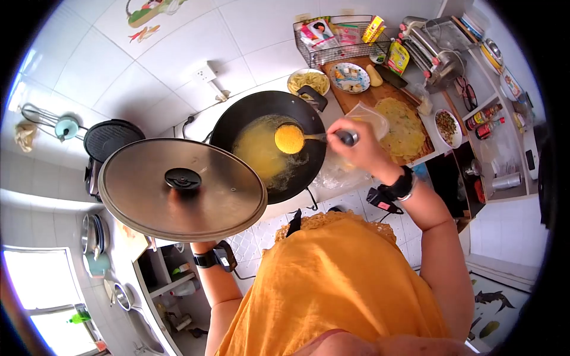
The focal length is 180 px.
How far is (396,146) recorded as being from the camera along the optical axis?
588mm

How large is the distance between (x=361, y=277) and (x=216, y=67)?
782 millimetres

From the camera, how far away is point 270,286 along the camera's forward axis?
0.817 ft

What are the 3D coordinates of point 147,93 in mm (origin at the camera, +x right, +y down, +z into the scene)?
(-533, -372, 554)

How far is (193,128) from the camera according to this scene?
79.8 cm

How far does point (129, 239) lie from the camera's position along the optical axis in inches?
31.27

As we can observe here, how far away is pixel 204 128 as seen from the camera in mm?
773

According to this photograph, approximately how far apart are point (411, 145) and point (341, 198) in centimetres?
79.8

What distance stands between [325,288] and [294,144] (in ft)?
1.26

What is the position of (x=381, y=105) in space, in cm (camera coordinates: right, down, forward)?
(45.1, -32.5, 62.2)

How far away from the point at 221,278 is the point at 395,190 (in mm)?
401

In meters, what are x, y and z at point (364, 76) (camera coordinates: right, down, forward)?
(0.402, -0.477, 0.639)

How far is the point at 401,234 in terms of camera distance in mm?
1165

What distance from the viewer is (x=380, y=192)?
0.30 metres

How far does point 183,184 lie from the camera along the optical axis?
332mm

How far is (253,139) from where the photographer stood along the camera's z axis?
1.976 feet
